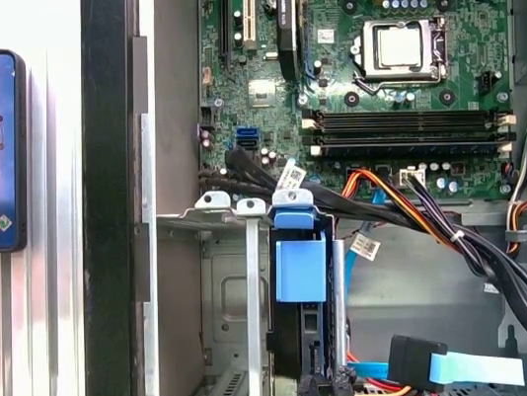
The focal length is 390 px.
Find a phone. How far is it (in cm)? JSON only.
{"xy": [5, 69], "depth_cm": 31.6}
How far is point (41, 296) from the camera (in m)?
0.329
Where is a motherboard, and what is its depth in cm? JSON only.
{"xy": [393, 88], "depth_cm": 30.5}
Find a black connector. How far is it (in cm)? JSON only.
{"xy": [411, 353], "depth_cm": 11.4}
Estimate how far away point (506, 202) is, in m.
0.311
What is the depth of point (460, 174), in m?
0.298
